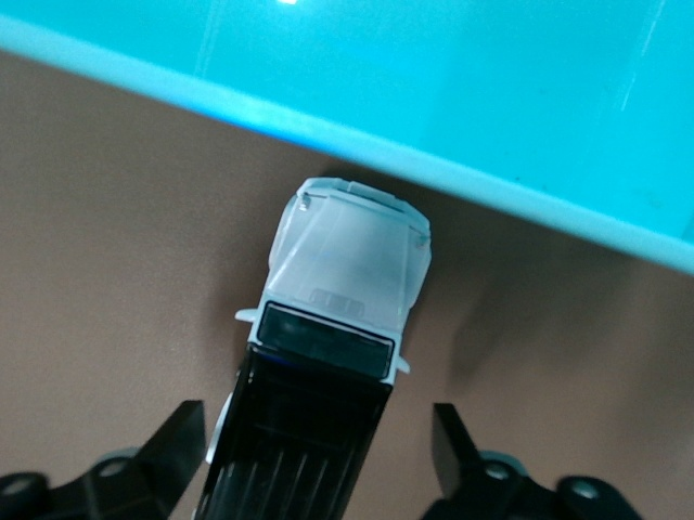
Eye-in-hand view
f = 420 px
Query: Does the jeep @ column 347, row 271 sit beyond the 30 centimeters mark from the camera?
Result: no
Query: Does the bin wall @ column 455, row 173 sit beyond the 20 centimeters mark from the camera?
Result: no
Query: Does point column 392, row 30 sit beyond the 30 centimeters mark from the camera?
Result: no
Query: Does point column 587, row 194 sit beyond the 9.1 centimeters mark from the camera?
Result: yes
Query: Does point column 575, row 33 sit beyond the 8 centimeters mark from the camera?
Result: yes
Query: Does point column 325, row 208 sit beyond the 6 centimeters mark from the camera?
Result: yes
